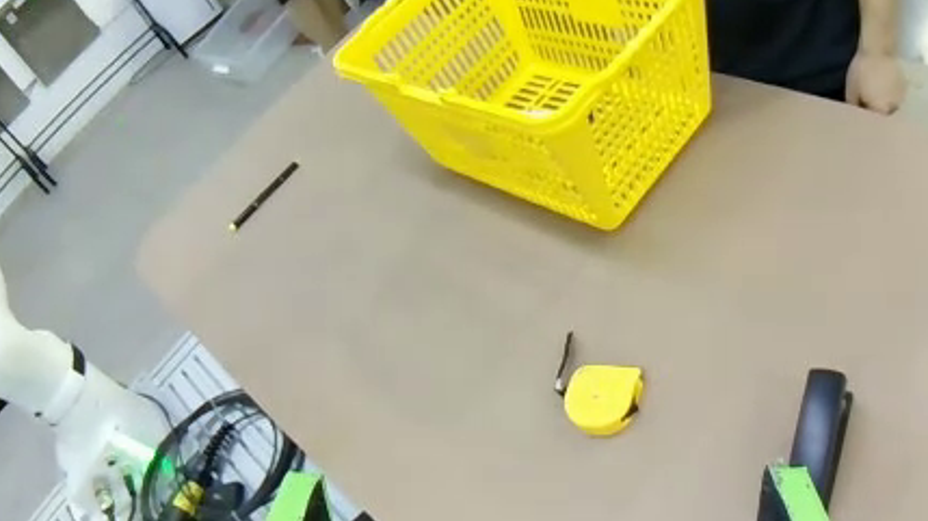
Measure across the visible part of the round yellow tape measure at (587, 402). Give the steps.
Real size: about 5.7 cm
Edges: (576, 425), (606, 365)
Size in the image = sqrt((606 - 576)^2 + (425 - 365)^2) = 67 px
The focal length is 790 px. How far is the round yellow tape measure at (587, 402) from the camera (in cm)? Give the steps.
Distance = focal length * real size / size in the image = 790 * 5.7 / 67 = 67.2 cm
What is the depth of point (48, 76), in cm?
379.3
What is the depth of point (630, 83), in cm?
66.0
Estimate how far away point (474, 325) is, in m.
0.76
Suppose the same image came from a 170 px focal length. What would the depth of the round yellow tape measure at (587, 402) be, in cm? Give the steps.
Distance = focal length * real size / size in the image = 170 * 5.7 / 67 = 14.5 cm
